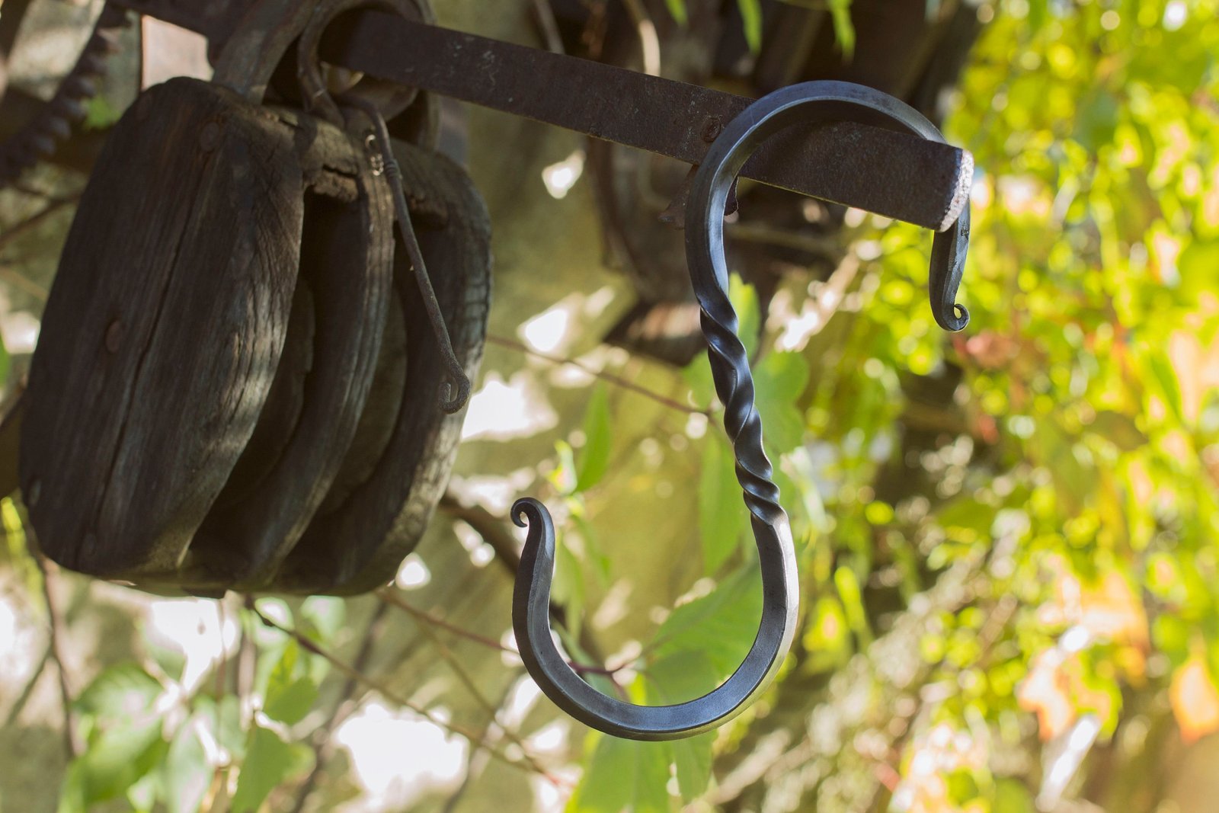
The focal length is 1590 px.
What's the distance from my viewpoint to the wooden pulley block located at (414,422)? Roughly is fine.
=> 50 cm.
